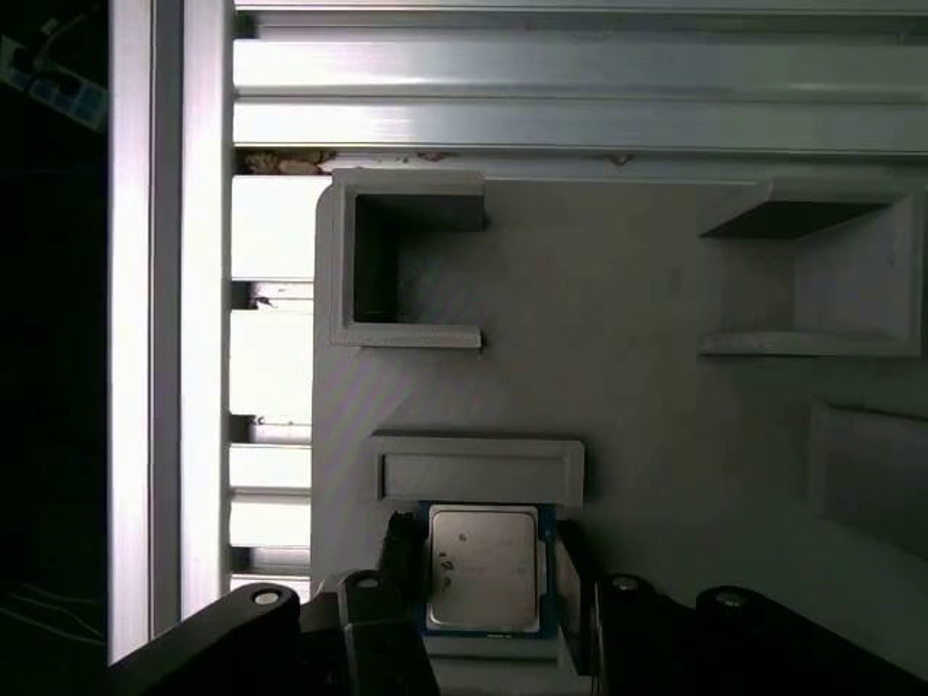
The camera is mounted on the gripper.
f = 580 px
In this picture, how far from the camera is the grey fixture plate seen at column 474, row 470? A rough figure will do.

about 0.15 m

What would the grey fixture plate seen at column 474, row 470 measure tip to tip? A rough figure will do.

about 0.06 m

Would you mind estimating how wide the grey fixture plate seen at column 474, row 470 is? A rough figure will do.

about 0.02 m

